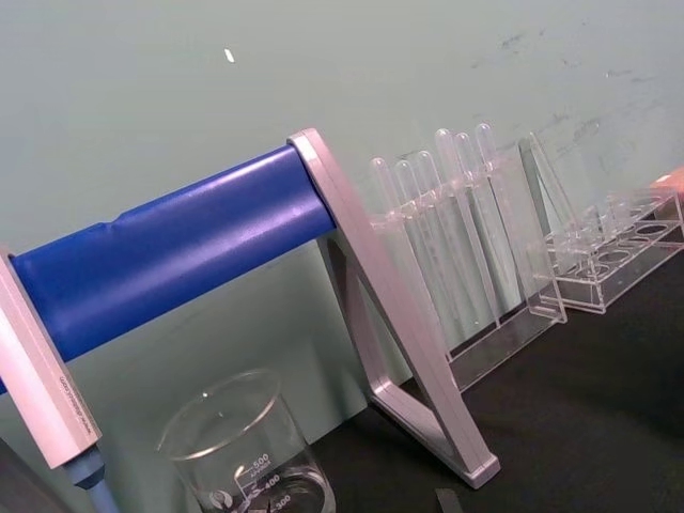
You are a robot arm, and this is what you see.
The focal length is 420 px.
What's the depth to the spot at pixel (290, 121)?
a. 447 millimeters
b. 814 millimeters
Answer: a. 447 millimeters
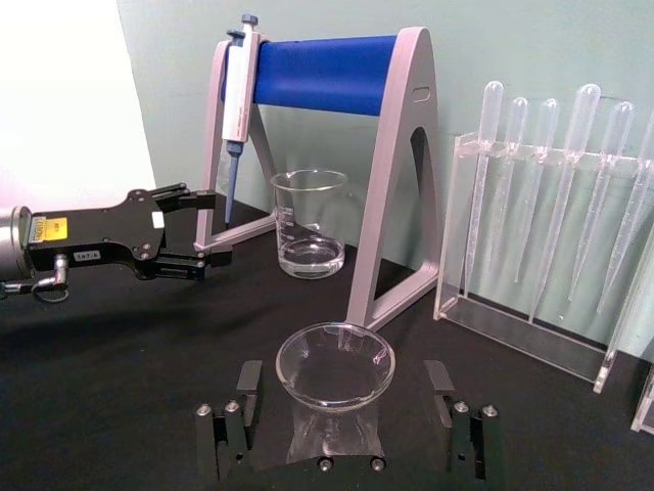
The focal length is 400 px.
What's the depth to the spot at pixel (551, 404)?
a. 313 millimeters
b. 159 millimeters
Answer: a. 313 millimeters
